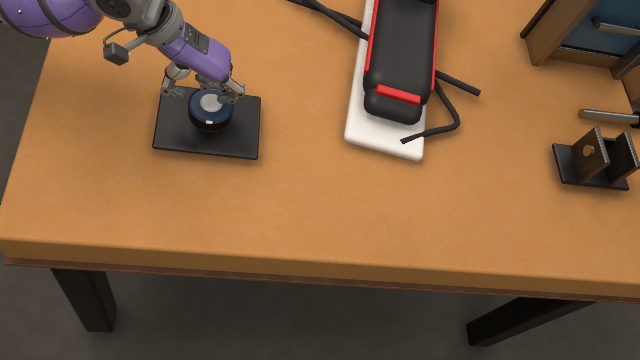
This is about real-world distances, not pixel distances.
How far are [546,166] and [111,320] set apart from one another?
106.7 centimetres

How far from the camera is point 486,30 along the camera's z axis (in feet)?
3.933

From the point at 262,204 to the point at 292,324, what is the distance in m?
0.745

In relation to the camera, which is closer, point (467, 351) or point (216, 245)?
point (216, 245)

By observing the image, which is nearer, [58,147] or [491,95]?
[58,147]

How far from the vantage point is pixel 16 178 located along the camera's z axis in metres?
0.783

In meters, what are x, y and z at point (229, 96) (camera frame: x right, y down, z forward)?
(-0.138, -0.128, 0.813)

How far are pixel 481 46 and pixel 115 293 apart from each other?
111.7 centimetres

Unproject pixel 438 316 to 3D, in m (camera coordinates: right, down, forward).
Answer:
(0.362, 0.417, 1.624)

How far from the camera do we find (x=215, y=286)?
4.936 ft

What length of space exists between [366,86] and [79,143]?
0.491 metres

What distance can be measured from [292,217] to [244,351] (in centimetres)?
72.4

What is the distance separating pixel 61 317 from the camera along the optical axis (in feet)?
4.499

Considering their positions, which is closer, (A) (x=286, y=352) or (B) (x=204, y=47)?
(B) (x=204, y=47)

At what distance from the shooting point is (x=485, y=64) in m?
1.144

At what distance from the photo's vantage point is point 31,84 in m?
1.669

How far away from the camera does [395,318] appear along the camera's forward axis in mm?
1587

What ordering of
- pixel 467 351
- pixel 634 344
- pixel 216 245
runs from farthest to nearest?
pixel 634 344 → pixel 467 351 → pixel 216 245

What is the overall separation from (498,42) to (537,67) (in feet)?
0.335

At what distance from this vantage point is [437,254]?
0.892 m

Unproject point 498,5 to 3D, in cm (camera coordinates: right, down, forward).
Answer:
(42.1, -41.1, 125.3)

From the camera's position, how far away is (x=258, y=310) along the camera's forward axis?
4.925 ft

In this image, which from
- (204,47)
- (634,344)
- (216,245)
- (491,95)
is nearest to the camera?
(204,47)
